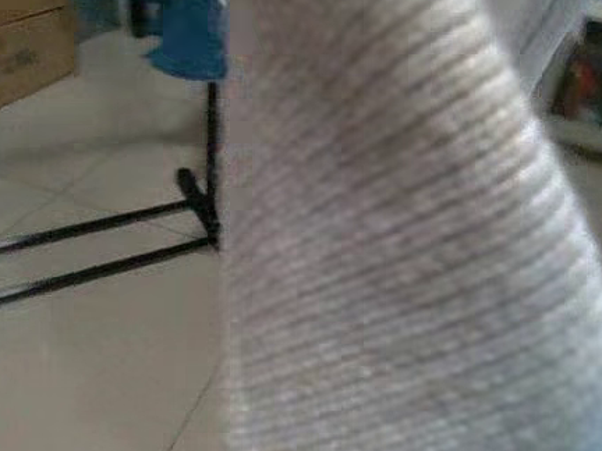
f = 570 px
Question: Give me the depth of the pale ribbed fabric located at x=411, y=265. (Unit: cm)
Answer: 7.8

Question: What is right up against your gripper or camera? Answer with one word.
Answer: Fabric

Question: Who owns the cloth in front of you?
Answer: I can't tell from the photo who owns it.

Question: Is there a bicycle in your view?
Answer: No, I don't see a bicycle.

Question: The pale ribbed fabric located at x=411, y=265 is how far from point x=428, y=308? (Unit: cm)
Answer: 0.6

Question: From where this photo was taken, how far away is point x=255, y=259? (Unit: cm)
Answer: 9.5

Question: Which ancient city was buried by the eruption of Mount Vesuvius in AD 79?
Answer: Pompeii was buried by that eruption.

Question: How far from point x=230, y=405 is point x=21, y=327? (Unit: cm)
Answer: 96.9

